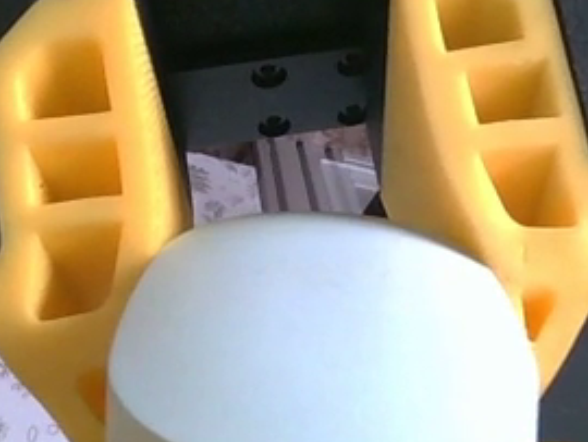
Q1. Estimate depth: the surface at <562, 393>.
A1. 644mm.

Q2. Find the real distance, not the image one, between the surface at <51, 290> and the surface at <25, 268>.
A2. 4mm.

Q3. Tell me how far into the scene the surface at <493, 268> sits, measured from the camera.
A3. 99mm.

Q4. Work out how far the surface at <539, 260> is from the camera's viewpoint.
A4. 100mm.

